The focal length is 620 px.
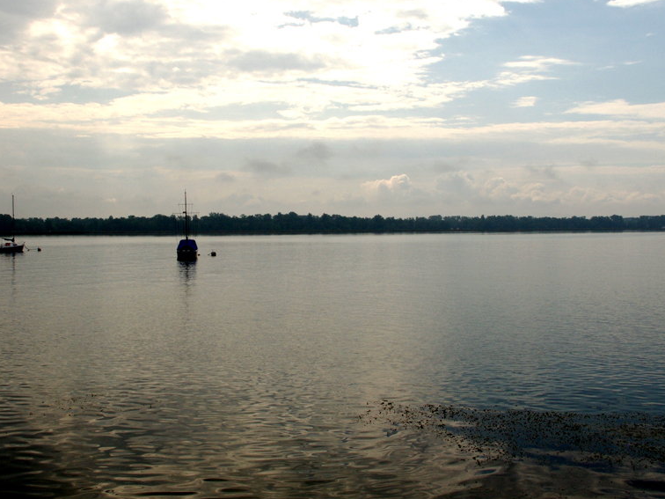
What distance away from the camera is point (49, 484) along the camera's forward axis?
39.9 ft

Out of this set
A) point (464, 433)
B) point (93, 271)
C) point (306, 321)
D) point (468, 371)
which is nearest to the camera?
point (464, 433)

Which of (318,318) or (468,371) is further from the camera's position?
(318,318)

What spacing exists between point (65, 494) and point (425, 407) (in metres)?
10.1

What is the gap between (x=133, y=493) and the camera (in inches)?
465

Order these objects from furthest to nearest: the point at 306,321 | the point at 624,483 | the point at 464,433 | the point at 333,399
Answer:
the point at 306,321, the point at 333,399, the point at 464,433, the point at 624,483

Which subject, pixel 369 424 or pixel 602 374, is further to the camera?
pixel 602 374

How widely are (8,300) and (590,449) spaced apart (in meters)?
44.2

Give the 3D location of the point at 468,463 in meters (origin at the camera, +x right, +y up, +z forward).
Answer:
(2.91, -4.59, 13.67)

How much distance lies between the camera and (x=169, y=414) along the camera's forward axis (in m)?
17.3

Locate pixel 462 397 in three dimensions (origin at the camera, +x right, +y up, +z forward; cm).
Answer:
(398, -455, 1950)

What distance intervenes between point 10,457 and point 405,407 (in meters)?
10.3

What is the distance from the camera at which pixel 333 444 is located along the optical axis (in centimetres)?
1489

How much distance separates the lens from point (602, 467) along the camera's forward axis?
1337 cm

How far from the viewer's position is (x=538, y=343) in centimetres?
2848

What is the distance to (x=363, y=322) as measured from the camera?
35.4 m

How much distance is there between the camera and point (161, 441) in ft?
48.9

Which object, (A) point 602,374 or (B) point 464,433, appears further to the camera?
(A) point 602,374

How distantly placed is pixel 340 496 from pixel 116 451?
5577mm

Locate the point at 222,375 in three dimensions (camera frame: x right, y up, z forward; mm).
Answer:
(-3985, -4534, 22455)

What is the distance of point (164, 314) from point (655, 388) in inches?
1096

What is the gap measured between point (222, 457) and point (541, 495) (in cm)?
666

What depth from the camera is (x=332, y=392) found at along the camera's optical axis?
19984mm
